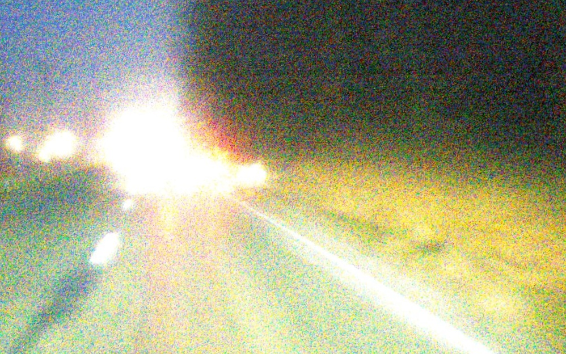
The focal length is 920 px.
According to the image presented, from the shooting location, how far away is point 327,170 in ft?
107

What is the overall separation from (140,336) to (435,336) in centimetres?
269

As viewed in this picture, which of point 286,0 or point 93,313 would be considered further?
point 286,0

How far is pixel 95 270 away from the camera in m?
13.3

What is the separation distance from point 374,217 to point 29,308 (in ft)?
37.1

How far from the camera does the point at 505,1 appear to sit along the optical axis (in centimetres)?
1960

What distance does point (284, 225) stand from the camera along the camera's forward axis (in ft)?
65.8

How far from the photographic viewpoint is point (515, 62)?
64.2ft

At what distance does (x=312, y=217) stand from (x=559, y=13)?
7.75m

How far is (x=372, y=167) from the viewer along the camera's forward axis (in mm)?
28016

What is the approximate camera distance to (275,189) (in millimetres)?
34891

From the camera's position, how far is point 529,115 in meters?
19.2

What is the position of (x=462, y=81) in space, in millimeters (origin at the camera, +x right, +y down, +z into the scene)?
(4336, -2208, 22531)

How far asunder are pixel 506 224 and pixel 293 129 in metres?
36.9

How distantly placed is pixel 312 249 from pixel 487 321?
764 centimetres

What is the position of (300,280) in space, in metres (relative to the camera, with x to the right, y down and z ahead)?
(0.22, 1.28, 11.96)

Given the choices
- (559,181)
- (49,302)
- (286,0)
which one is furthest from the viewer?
(286,0)

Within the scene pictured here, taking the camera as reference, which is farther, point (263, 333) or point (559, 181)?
point (559, 181)

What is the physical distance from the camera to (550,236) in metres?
12.1

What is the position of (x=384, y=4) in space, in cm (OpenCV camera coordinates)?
(294, -478, 2676)

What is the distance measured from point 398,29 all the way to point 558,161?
10.8 m

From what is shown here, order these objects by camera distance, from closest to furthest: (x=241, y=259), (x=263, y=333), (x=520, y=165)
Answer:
(x=263, y=333) → (x=241, y=259) → (x=520, y=165)

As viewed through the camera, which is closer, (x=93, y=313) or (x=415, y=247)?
(x=93, y=313)
